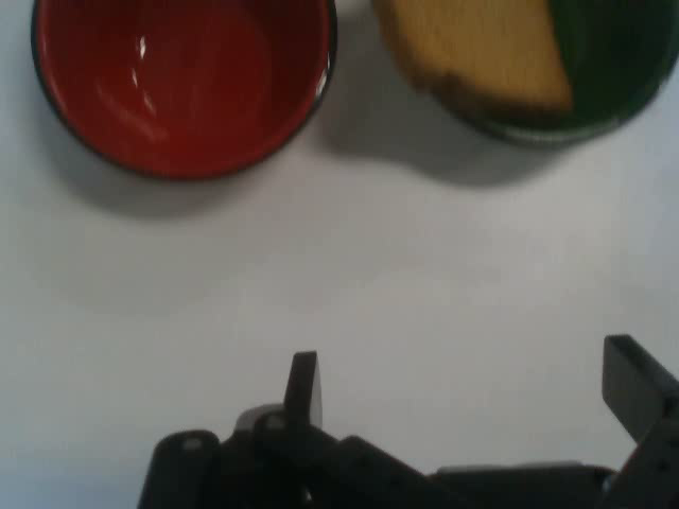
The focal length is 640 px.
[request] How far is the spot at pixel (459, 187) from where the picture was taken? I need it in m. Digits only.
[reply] 0.351
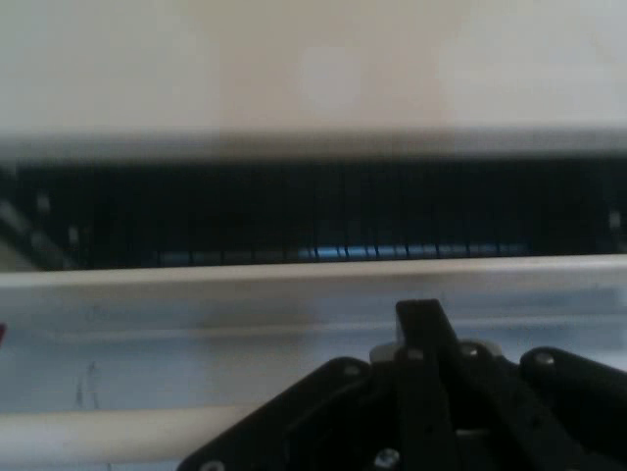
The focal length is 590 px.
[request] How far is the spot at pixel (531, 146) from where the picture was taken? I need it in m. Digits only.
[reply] 0.200
